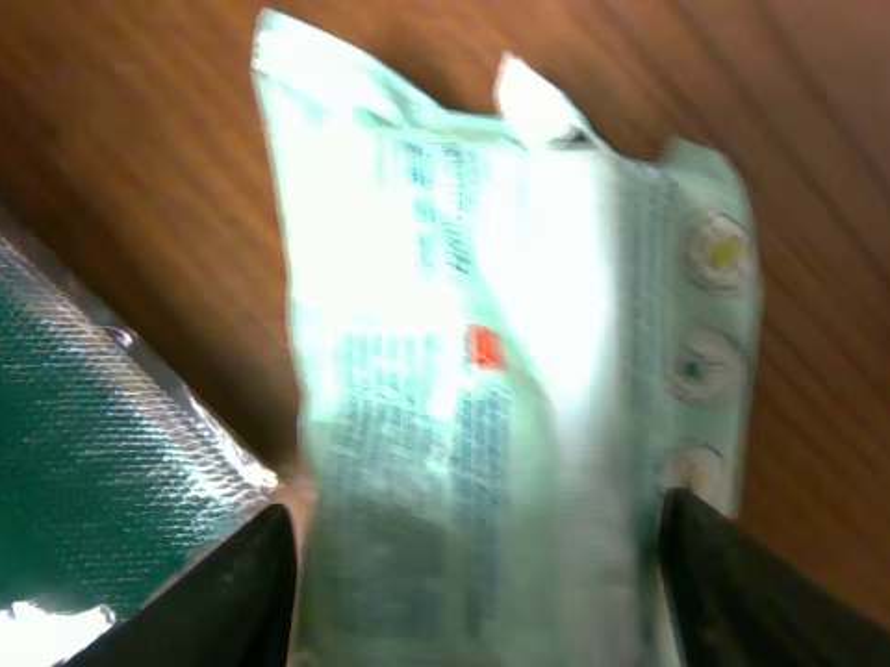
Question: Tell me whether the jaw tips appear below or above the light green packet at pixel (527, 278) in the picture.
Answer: below

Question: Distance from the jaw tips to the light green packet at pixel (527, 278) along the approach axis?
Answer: approximately 0.8 cm

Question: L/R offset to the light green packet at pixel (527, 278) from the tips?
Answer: right: 0.9 cm

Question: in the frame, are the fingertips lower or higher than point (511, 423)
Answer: lower

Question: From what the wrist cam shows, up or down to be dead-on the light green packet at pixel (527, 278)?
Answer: up

